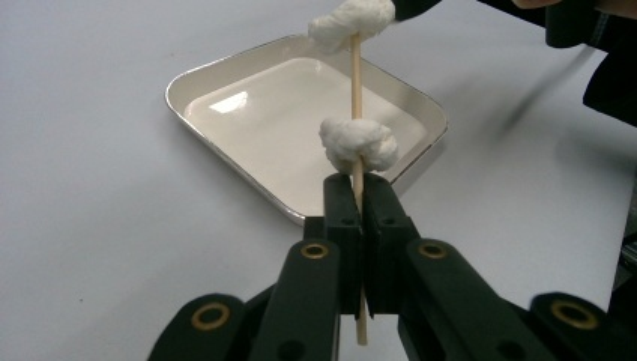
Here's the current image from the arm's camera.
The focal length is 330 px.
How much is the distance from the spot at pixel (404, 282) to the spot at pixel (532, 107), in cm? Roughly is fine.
around 30 centimetres

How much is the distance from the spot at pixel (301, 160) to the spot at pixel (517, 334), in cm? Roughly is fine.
around 16 centimetres

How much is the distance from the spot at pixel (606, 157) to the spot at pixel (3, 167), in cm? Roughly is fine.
around 40 centimetres

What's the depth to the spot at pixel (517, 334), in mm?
around 46 millimetres

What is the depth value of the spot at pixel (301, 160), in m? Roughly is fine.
around 0.20 metres

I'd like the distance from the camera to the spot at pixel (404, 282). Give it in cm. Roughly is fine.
around 7 centimetres

